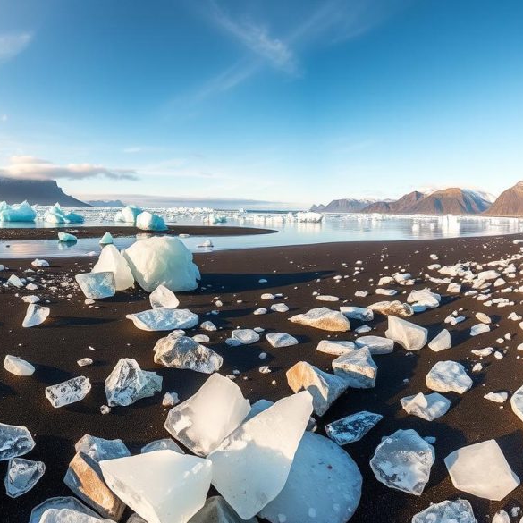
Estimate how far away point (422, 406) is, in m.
2.332
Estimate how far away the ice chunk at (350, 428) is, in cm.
215.8
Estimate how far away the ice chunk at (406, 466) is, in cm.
186.6
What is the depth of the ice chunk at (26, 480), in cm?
176.9
